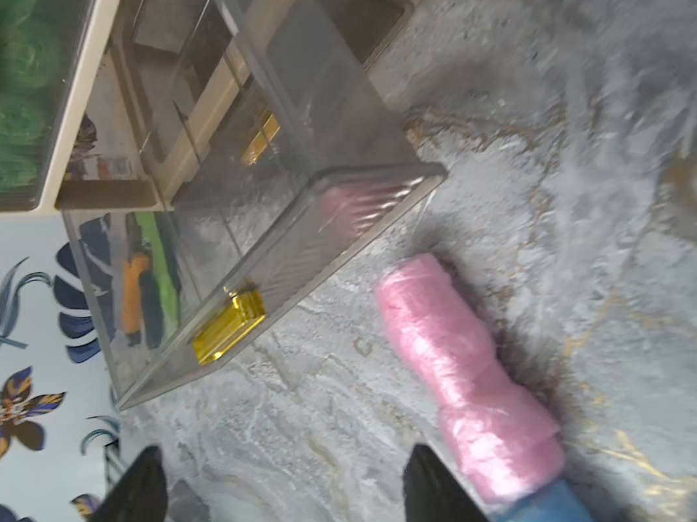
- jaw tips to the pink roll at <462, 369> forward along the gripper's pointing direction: 8.8 centimeters.
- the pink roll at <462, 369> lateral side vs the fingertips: Right.
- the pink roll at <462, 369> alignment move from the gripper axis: Right 7.8 centimeters / down 5.7 centimeters.
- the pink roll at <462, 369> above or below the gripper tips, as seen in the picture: Above.
